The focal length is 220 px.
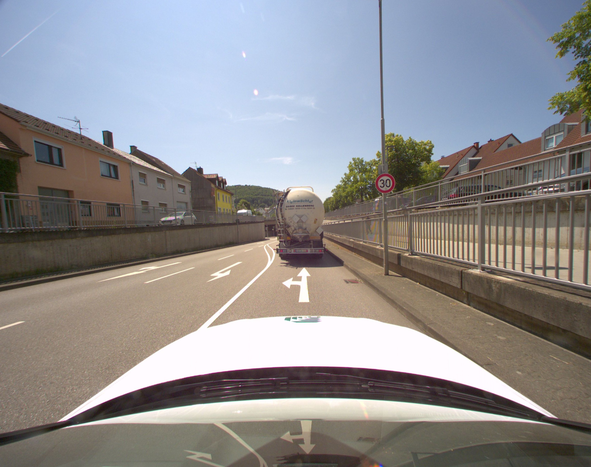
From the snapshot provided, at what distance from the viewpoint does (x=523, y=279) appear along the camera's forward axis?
312 centimetres

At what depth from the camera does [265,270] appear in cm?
915

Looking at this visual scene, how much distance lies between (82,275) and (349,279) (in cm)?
1013

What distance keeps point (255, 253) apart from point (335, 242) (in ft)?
24.7

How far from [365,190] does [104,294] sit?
31121 millimetres

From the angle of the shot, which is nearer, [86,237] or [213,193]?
[86,237]

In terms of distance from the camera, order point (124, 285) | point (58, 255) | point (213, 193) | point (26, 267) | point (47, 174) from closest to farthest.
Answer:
point (124, 285) < point (26, 267) < point (58, 255) < point (47, 174) < point (213, 193)

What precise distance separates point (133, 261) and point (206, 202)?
3577 cm

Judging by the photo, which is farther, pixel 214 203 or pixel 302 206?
pixel 214 203

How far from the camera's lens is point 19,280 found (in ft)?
23.4

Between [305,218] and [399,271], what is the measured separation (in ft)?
16.4

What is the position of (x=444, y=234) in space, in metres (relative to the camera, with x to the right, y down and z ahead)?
(3.05, 0.04, 4.66)

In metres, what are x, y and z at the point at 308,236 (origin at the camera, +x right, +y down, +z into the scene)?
(0.42, 0.20, 11.01)

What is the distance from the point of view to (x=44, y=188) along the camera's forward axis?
14.7 m

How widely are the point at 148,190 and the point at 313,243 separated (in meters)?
22.9

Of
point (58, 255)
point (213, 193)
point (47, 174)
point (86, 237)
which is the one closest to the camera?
point (58, 255)

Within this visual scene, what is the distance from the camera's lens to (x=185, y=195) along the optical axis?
33111 millimetres

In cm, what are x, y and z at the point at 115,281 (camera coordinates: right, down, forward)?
(-611, 163, 735)

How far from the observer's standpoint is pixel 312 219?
10750 mm

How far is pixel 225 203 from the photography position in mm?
52361

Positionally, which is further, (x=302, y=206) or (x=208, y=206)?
(x=208, y=206)

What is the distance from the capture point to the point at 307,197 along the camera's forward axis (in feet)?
35.3

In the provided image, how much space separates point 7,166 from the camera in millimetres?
12397
